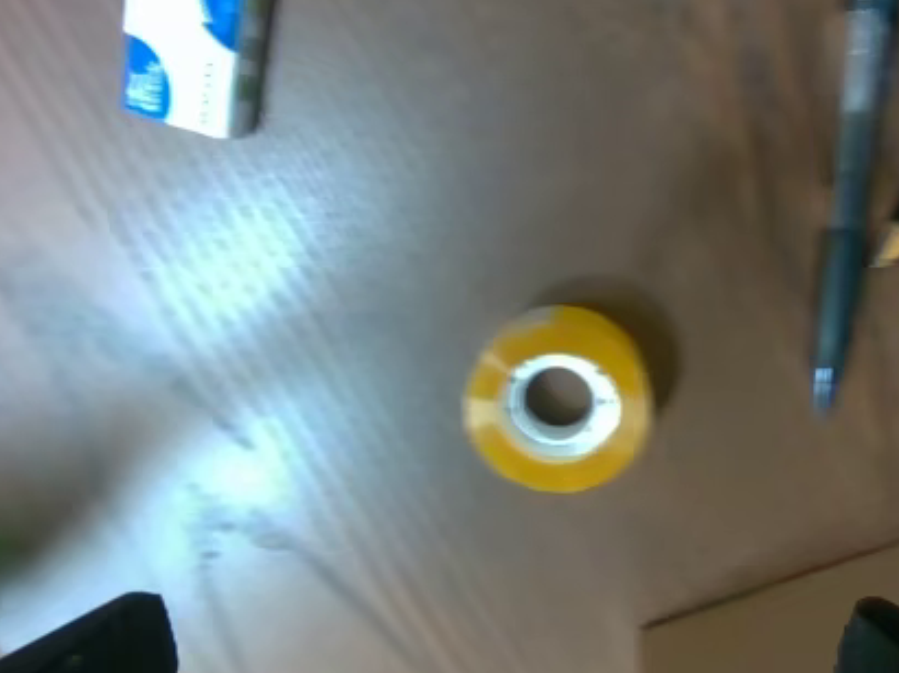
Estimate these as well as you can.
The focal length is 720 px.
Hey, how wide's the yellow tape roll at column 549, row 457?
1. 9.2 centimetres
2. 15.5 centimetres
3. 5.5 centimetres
3

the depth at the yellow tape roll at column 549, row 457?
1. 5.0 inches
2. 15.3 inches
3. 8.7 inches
3

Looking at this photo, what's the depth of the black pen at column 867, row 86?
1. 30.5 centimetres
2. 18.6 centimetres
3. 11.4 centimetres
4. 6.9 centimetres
2

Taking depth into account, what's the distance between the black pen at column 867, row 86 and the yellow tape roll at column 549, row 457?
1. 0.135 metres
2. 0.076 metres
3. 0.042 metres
1

